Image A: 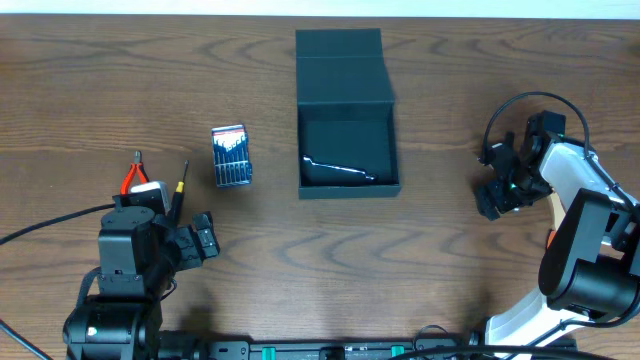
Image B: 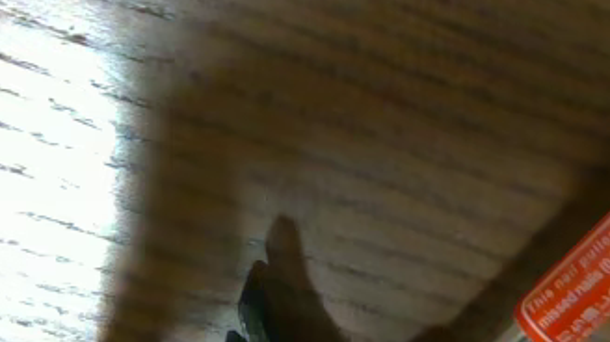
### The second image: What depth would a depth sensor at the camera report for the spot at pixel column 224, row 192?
8.5 cm

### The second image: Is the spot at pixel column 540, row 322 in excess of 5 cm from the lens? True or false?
True

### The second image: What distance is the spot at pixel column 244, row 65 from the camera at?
7.8 cm

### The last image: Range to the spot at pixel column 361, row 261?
8.8 cm

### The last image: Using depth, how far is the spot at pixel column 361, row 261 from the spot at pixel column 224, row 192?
2.2 cm

